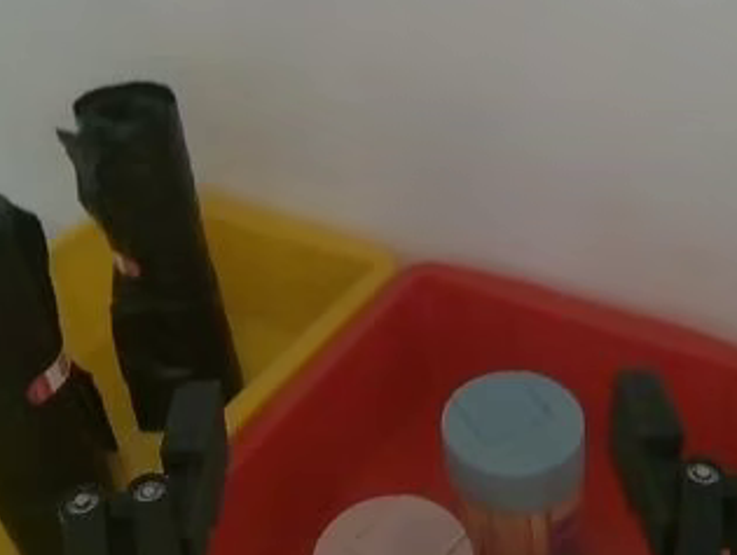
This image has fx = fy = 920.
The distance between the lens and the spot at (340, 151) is 0.449 metres.
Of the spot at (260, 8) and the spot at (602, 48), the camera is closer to the spot at (602, 48).
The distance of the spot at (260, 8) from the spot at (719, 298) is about 0.242 metres.
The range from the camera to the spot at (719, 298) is 0.375 metres.
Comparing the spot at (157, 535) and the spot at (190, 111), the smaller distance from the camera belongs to the spot at (157, 535).
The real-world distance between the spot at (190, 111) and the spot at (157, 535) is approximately 0.380 metres.
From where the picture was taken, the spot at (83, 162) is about 0.377 metres away.
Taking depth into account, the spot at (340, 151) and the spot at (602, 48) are 0.150 metres apart.
